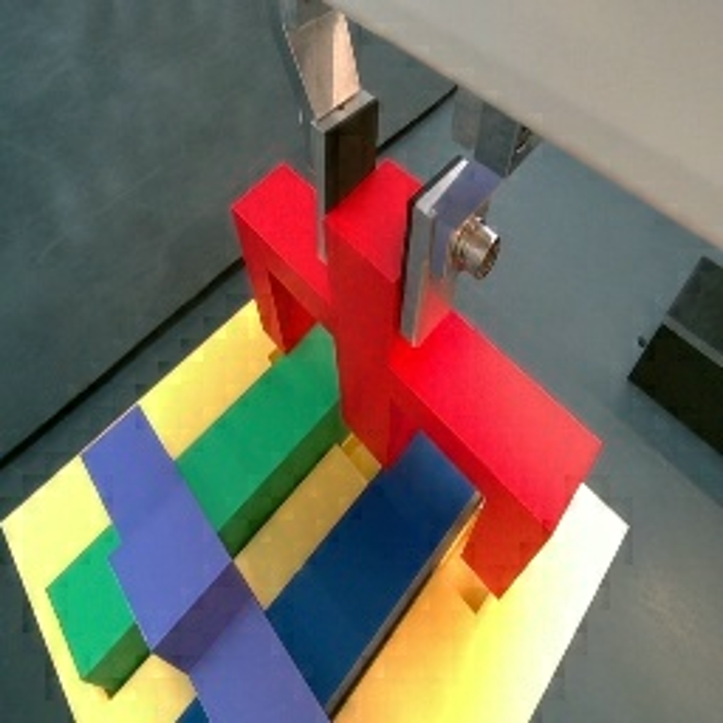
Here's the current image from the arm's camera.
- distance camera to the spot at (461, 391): 15.0cm
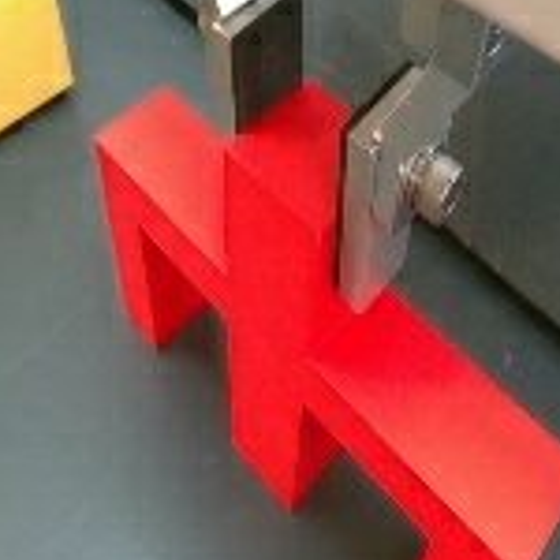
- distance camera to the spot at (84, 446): 20.8cm
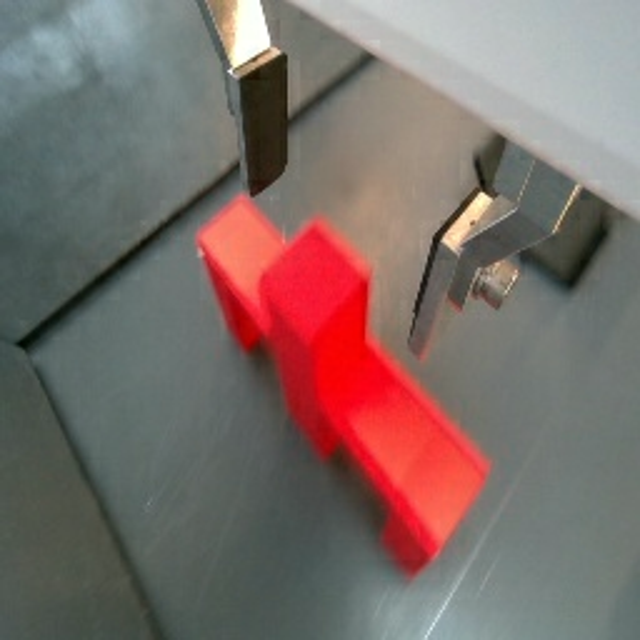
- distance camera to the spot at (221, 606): 19.2cm
